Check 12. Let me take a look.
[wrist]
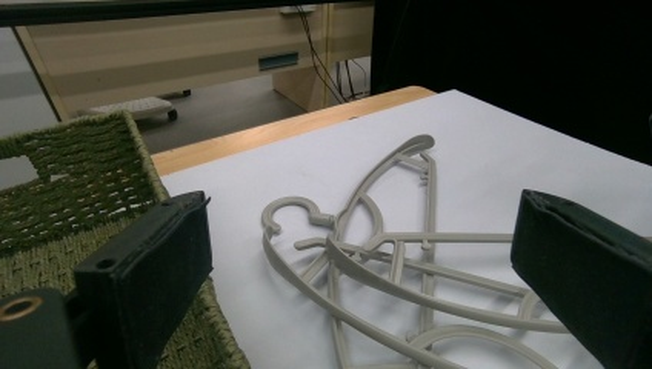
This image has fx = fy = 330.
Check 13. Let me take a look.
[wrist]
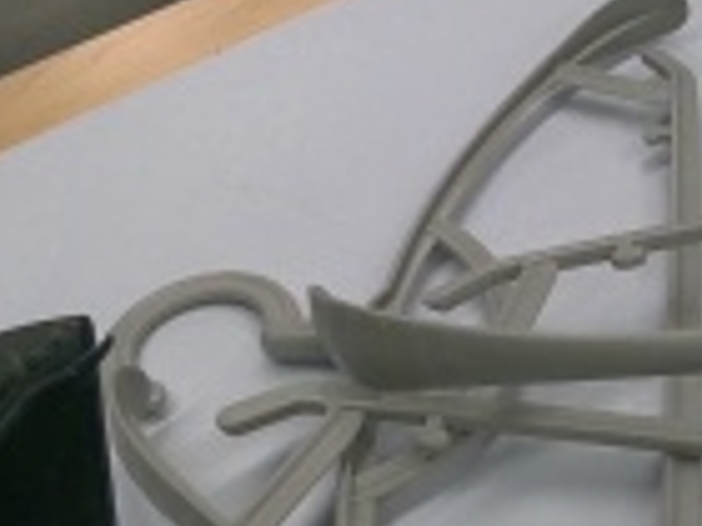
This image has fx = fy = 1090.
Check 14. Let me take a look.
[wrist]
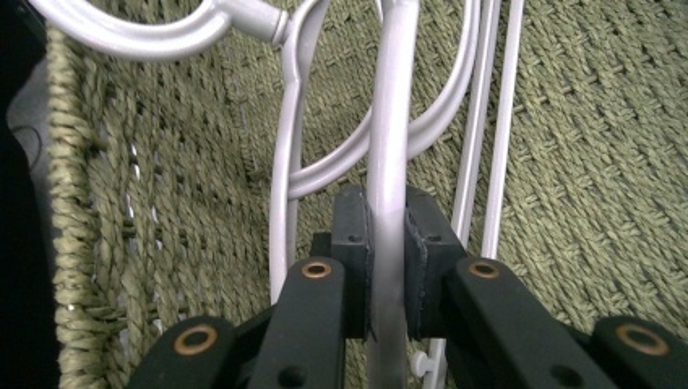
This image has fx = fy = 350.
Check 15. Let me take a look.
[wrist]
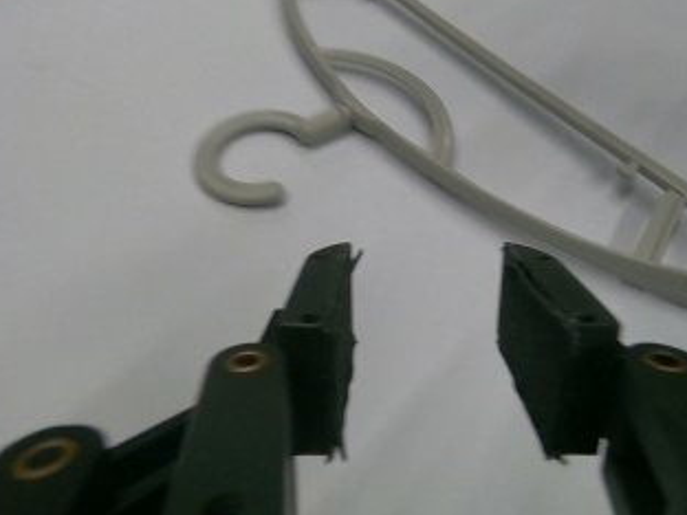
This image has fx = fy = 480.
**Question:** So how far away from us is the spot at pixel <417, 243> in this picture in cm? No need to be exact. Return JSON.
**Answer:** {"estimate_cm": 21}

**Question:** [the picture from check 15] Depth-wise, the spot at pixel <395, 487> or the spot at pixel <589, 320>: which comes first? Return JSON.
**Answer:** {"estimate": "spot at pixel <589, 320>"}

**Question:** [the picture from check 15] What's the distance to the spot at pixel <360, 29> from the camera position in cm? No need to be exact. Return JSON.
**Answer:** {"estimate_cm": 32}

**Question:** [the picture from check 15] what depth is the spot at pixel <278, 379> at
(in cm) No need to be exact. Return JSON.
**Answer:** {"estimate_cm": 7}

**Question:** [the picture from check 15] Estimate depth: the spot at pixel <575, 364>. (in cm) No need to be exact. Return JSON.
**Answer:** {"estimate_cm": 7}

